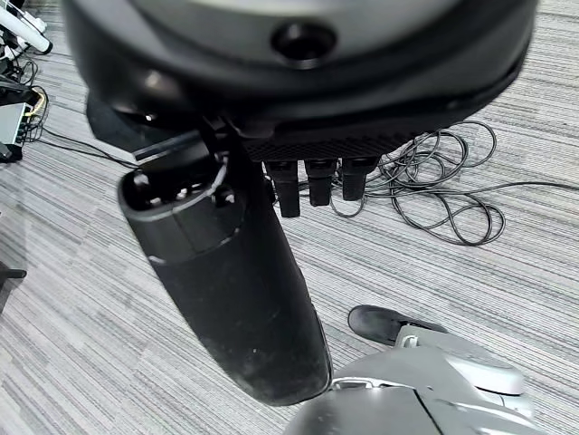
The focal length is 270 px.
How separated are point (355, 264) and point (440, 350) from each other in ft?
1.21

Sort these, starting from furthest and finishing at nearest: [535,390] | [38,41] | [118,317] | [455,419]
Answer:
[38,41]
[118,317]
[535,390]
[455,419]

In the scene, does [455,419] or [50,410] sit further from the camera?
[50,410]

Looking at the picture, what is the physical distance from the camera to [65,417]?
80.1 cm

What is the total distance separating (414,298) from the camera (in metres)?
0.58

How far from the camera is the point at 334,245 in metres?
0.66

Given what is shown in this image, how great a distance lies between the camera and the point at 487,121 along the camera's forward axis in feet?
1.97

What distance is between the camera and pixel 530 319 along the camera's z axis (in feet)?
1.70

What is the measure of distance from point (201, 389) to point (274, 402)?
69.6cm

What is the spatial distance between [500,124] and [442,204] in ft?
0.68

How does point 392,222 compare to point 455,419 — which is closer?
point 455,419

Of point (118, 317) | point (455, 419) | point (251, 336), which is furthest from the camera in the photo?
point (118, 317)

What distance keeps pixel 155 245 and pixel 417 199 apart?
2.089 ft

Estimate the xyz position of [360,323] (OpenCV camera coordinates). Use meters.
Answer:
(0.158, 0.216, 0.597)

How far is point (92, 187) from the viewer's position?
947 mm

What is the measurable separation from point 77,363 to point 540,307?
118.6 centimetres

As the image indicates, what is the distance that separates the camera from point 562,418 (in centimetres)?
47.7

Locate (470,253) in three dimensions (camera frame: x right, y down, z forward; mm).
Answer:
(376, 61, 566)

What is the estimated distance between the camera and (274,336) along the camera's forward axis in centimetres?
9.1

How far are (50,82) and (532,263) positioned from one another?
69.52 inches

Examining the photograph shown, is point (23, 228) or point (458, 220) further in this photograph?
point (23, 228)

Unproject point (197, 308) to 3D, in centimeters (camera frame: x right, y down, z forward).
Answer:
(-2.6, 2.5, 8.0)

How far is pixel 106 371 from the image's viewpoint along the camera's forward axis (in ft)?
2.56
